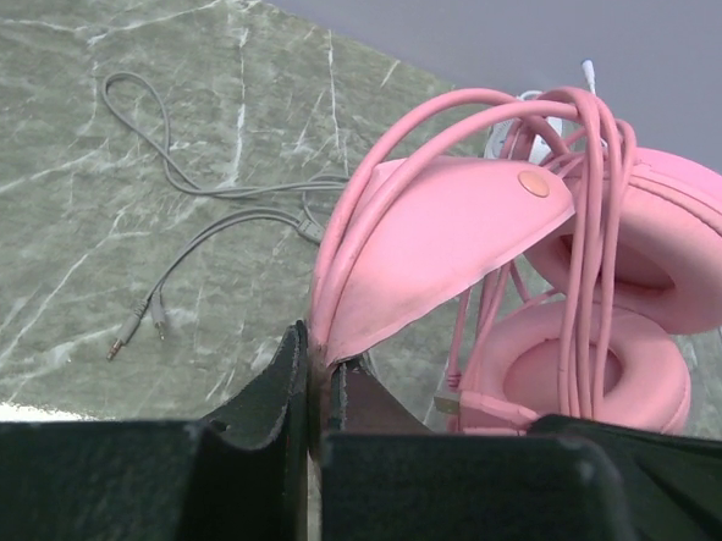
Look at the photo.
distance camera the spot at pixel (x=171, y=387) About 32.7 cm
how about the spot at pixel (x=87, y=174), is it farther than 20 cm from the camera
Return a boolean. True
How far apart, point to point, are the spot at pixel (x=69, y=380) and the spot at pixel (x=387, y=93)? About 44.3 cm
